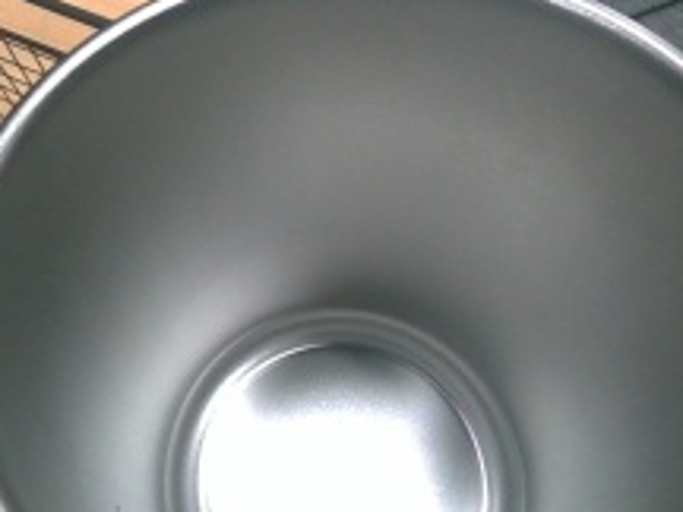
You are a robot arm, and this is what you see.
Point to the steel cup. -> 387,320
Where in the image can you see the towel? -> Towel not found.
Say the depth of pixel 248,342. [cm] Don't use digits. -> Twelve centimetres.
